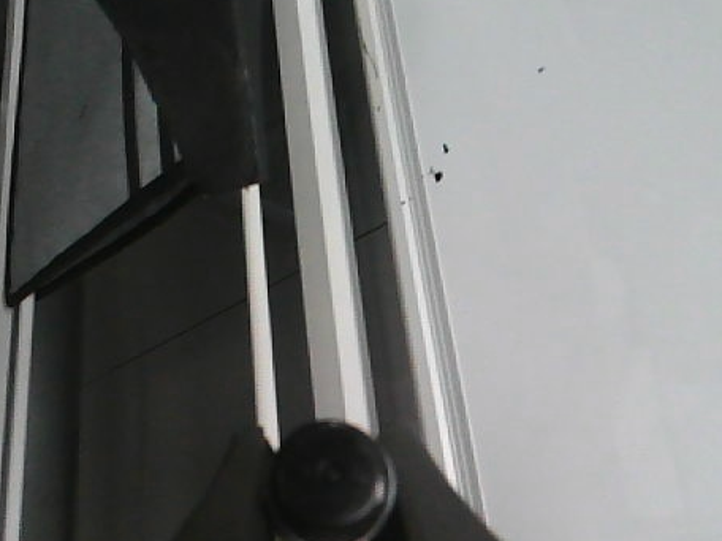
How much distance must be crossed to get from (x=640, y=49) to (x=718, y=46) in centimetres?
2.6

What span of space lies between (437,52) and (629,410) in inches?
6.85

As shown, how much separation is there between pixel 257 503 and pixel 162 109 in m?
0.13

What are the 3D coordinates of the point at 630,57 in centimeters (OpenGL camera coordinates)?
(9.3, 7.3, -27.5)

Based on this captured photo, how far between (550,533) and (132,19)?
197mm

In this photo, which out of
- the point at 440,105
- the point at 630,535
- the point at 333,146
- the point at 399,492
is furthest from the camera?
the point at 333,146

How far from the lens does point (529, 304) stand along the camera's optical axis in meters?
0.28

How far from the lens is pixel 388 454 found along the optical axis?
96 millimetres

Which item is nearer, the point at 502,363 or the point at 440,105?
the point at 502,363

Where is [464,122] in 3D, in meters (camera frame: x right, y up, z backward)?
(0.042, 0.060, -0.319)

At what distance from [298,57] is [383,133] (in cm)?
8.5

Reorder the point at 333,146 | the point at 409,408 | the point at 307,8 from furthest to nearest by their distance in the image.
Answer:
the point at 307,8 → the point at 333,146 → the point at 409,408

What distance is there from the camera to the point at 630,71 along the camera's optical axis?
0.27 metres

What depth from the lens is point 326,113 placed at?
38.8cm

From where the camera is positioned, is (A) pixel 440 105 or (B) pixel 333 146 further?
(B) pixel 333 146

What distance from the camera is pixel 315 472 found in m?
0.09

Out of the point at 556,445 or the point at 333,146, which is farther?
the point at 333,146

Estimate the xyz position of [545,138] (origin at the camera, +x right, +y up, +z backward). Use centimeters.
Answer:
(6.8, 4.9, -29.0)

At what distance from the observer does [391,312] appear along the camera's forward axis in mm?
323

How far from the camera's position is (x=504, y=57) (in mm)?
313

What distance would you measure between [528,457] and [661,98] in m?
0.13

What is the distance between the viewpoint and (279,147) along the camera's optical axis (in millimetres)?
411

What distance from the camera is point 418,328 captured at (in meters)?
0.30
